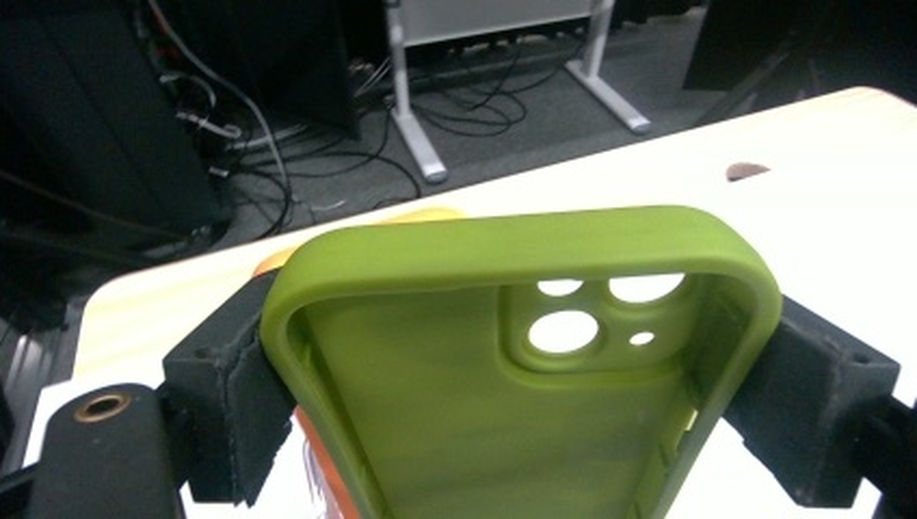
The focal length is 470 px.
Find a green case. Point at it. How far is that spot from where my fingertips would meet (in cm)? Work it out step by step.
Where the fingertips would meet: pixel (498, 290), depth ≈ 11.4 cm
Green case: pixel (479, 427), depth ≈ 9.5 cm
Forward = object depth − fingertip depth = 9.5 − 11.4 = -1.9 cm
Right of the fingertips ≈ -0.5 cm
Down from the fingertips ≈ 2.6 cm
Straight-line distance = √(forward² + right² + down²) = √((-1.9)² + (-0.5)² + 2.6²) = 3.3 cm
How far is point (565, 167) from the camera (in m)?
0.437
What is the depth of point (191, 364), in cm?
6.3
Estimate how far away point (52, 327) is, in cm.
106.7
